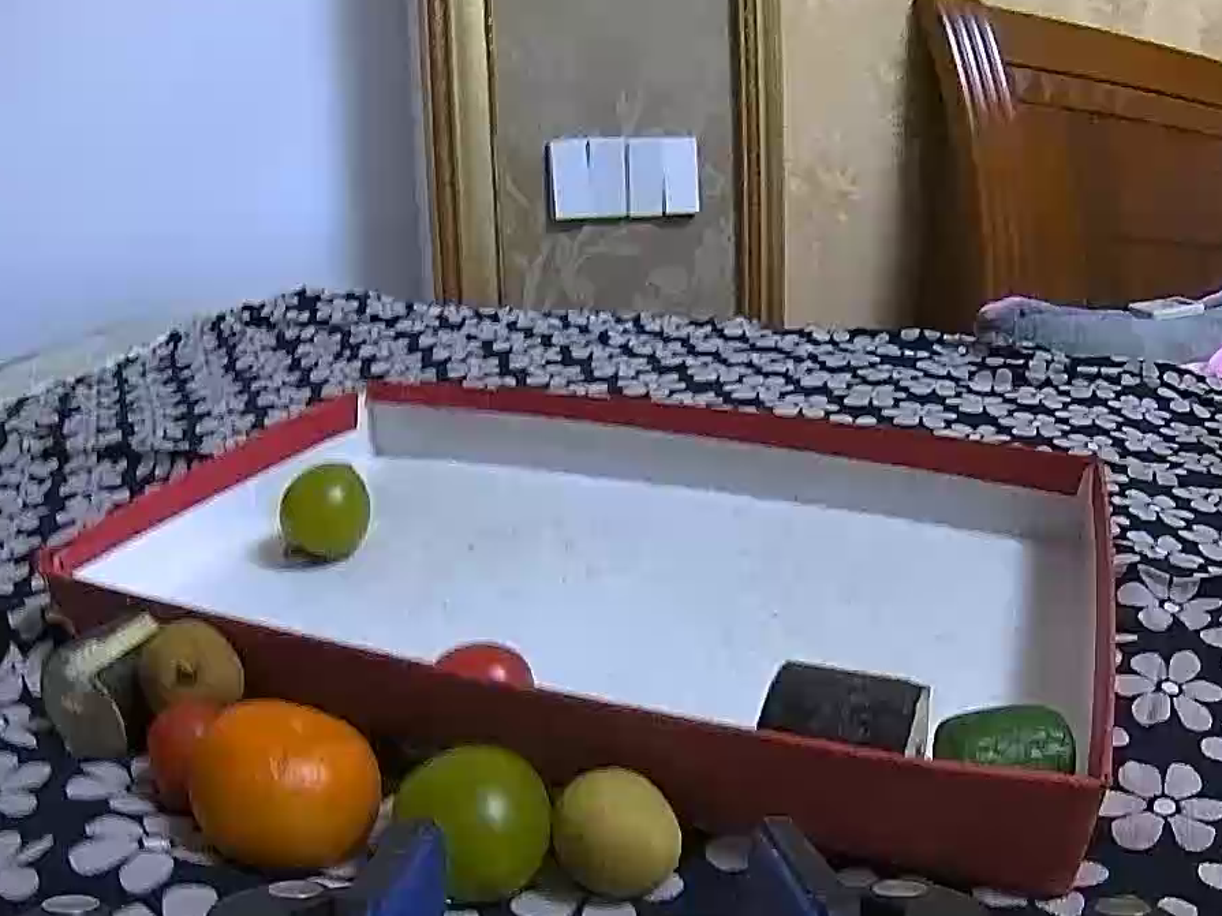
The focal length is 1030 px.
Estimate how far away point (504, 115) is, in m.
1.010
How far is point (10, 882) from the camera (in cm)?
20.3
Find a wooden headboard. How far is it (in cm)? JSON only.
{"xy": [1154, 150], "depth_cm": 121.3}
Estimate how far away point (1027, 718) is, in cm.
21.4
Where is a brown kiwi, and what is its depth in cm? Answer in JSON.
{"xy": [193, 661], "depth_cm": 25.3}
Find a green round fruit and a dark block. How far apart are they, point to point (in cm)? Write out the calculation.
Green round fruit: pixel (322, 509), depth: about 35.7 cm
Dark block: pixel (844, 709), depth: about 21.5 cm
Offset across the image: about 16.1 cm
Depth offset = 35.7 - 21.5 = 14.2 cm
Straight-line distance = sqrt(offset across the image^2 + depth offset^2) = sqrt(16.1^2 + 14.2^2) = 21.5 cm
